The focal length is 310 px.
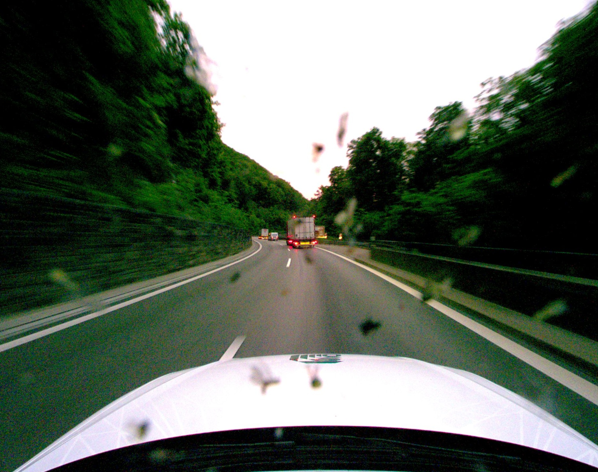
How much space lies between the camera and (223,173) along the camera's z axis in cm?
6322

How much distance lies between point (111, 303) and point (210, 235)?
12662 millimetres

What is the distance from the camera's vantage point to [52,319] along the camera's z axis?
653cm

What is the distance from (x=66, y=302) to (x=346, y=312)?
677cm

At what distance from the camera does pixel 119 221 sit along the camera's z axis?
34.5 feet

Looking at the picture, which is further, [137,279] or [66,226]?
[137,279]

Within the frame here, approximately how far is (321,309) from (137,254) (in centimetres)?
794

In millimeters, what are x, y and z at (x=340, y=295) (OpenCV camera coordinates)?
(1088, 1502, 7967)

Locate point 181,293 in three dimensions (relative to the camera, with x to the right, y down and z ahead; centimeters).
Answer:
(-338, 165, 931)

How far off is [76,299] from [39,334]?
313 centimetres

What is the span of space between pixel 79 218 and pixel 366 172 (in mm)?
63285

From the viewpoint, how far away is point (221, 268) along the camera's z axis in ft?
54.8

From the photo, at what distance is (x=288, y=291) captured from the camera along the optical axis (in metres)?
8.84

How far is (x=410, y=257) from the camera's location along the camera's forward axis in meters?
11.4

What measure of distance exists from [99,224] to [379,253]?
12010 mm

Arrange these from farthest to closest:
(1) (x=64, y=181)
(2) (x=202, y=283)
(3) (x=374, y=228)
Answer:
(3) (x=374, y=228), (1) (x=64, y=181), (2) (x=202, y=283)

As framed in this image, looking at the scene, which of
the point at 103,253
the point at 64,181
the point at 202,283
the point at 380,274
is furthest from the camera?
the point at 64,181

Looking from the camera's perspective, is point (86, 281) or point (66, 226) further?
point (86, 281)

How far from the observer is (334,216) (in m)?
75.2

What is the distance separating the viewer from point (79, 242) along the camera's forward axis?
28.4 feet

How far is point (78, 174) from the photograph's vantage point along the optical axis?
597 inches

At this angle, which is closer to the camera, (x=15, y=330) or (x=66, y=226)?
(x=15, y=330)

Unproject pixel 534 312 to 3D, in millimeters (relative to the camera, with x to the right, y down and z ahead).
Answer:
(3881, 1235, 4998)
